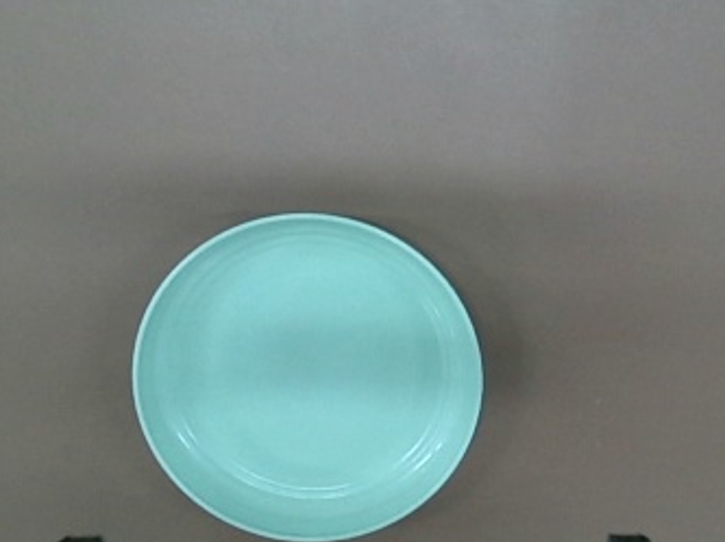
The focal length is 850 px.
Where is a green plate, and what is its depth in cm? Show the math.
Position in the image: (310, 358)
Opposite edges: (133, 377), (482, 377)
Size in the image = 482 - 133 = 349 px
Actual size ≈ 19.8 cm
Distance = focal length * actual size / size in the image = 850 * 19.8 / 349 = 48.2 cm
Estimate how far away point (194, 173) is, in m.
0.48
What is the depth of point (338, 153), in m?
0.48
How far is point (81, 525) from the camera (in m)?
0.52
